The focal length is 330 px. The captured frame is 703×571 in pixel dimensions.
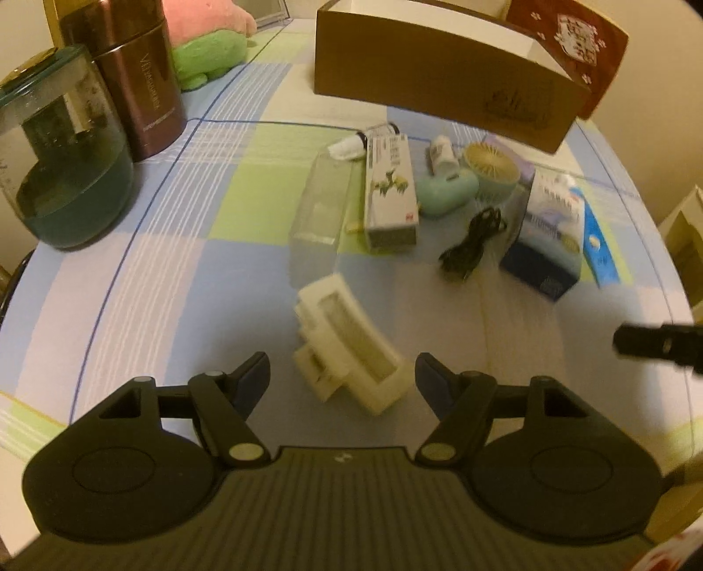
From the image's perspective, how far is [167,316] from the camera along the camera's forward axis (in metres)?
0.208

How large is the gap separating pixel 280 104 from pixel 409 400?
1.159 ft

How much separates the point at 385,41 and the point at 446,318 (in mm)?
300

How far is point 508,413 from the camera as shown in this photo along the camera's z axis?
84 millimetres

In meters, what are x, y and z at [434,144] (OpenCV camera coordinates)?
(0.095, -0.139, 0.312)

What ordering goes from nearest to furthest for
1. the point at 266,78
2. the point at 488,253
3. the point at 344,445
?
1. the point at 344,445
2. the point at 488,253
3. the point at 266,78

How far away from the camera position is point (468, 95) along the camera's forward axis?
330 millimetres

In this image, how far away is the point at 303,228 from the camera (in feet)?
0.652

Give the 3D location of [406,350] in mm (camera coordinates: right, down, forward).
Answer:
(43, 48, 213)

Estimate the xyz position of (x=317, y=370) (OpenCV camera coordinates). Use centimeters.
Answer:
(-1.4, 5.3, 18.5)

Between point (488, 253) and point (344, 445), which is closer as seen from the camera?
point (344, 445)

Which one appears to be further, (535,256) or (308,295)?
(535,256)

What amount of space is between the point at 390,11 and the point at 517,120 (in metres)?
0.307

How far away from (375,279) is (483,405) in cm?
16.6

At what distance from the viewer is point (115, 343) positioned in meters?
0.192

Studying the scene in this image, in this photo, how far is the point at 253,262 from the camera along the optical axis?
23.8 centimetres

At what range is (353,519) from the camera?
4.3 centimetres

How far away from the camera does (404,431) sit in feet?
0.602

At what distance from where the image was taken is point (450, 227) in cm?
27.5

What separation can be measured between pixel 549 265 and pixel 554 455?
8.36 inches

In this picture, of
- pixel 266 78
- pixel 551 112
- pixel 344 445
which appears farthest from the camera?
pixel 266 78

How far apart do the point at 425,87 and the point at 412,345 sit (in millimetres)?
304
